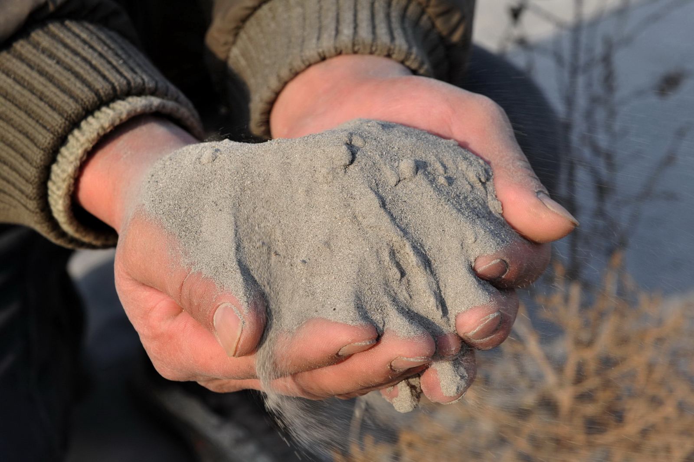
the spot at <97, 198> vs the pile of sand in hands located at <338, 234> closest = pile of sand in hands located at <338, 234>
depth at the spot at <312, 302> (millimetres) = 341
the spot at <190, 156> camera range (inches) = 14.9
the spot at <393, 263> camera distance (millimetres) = 351
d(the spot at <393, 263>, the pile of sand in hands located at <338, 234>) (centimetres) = 2.6
